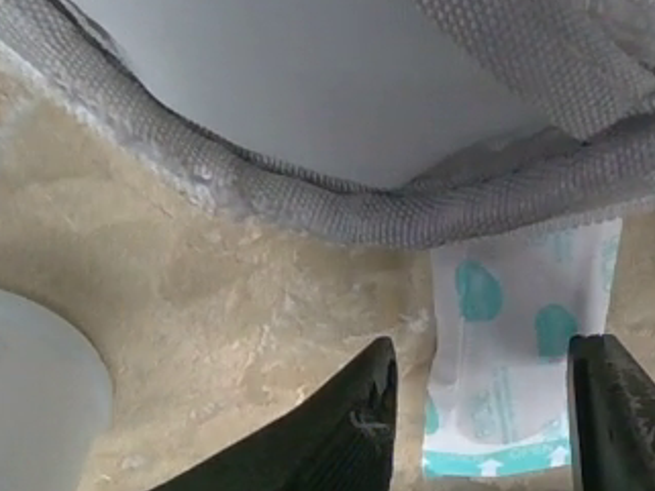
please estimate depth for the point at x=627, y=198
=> around 3.8 inches
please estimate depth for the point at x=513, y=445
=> around 6.5 inches
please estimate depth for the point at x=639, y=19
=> around 2.9 inches
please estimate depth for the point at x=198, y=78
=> around 4.2 inches
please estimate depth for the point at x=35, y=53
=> around 4.6 inches
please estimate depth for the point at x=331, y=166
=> around 4.4 inches
